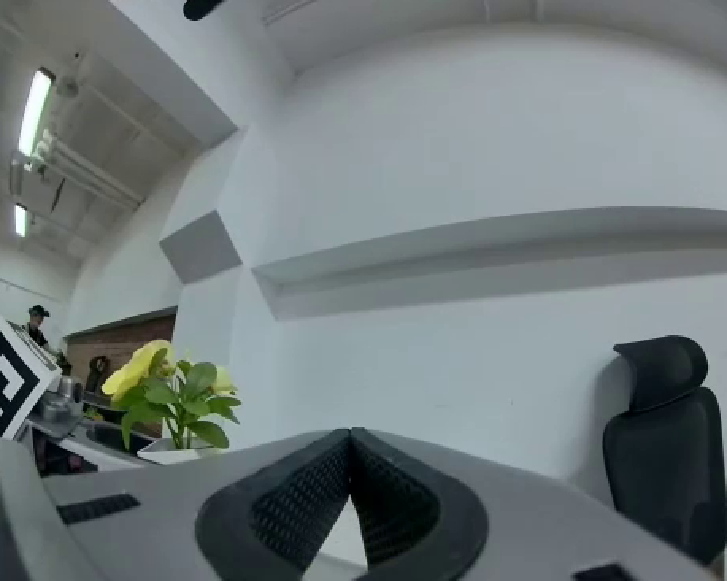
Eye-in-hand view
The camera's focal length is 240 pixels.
Pixel (250, 284) has a depth from the camera of seventy-seven centimetres.
Checking pixel (243, 389) against pixel (261, 334), the one with less depth is pixel (243, 389).
The Euclidean distance from pixel (261, 334) to pixel (399, 408) measures fifty-two centimetres.
